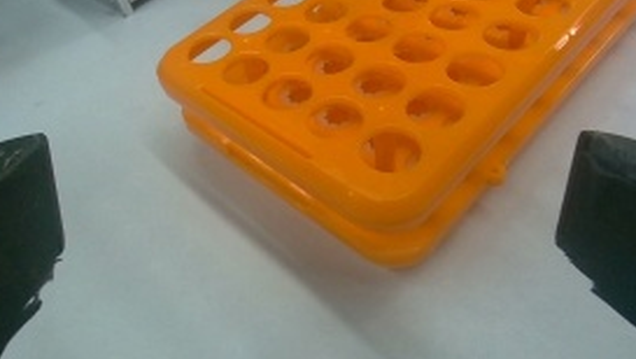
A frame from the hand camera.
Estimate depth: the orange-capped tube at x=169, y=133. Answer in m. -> I can't find the orange-capped tube in this picture.
